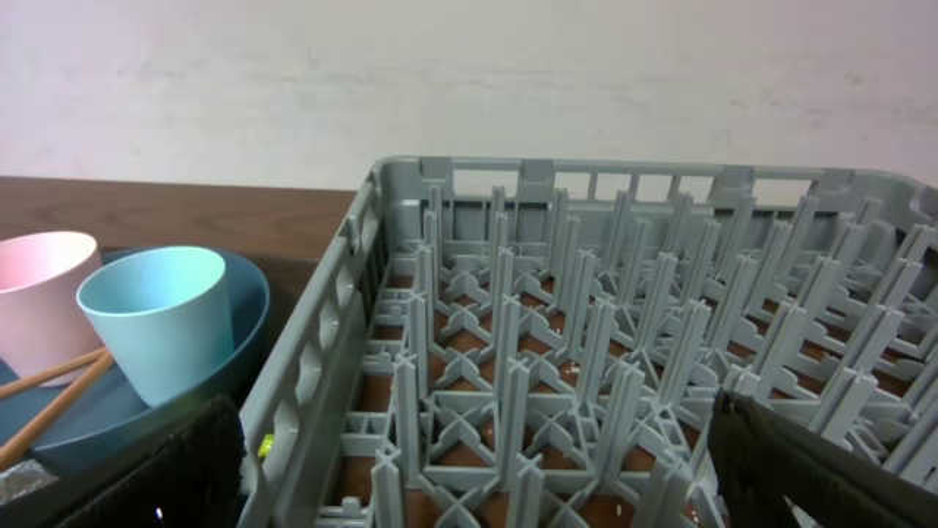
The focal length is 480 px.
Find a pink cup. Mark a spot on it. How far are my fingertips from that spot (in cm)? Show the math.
Where the fingertips would meet: at (463, 436), depth ≈ 9.5 cm
Pink cup: at (50, 261), depth ≈ 31.0 cm
Ahead = object depth − fingertip depth = 31.0 − 9.5 = 21.5 cm
Right of the fingertips ≈ -27.3 cm
Down from the fingertips ≈ -3.5 cm
Distance = √(ahead² + right² + down²) = √(21.5² + (-27.3)² + (-3.5)²) = 34.9 cm
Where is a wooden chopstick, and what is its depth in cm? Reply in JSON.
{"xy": [98, 365], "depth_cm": 28.5}
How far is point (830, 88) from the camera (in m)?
0.51
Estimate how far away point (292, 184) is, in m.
0.61
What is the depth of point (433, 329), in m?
0.35
